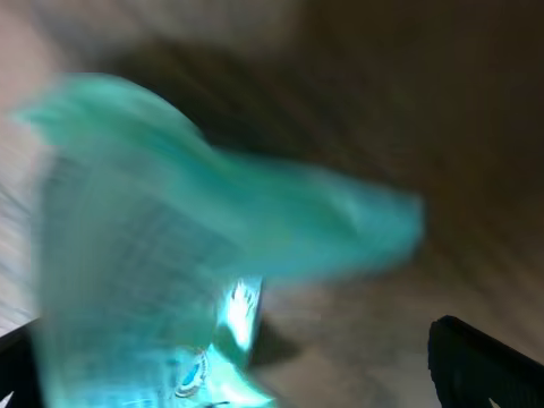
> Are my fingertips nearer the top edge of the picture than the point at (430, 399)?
Yes
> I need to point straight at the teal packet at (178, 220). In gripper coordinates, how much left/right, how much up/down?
Left: 1.9cm; up: 2.4cm
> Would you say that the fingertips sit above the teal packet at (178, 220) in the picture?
No
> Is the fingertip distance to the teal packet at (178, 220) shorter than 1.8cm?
No
